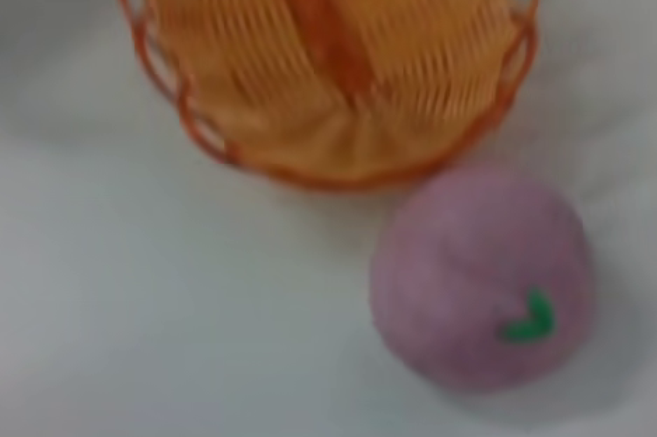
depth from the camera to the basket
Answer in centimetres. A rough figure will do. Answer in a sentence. The distance from the camera to the basket comes out to 30 centimeters.
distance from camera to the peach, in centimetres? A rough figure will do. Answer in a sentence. From where the picture was taken, the peach is about 22 centimeters away.
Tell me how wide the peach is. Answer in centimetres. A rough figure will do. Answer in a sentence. Measured across, the peach comes to 6 centimeters.
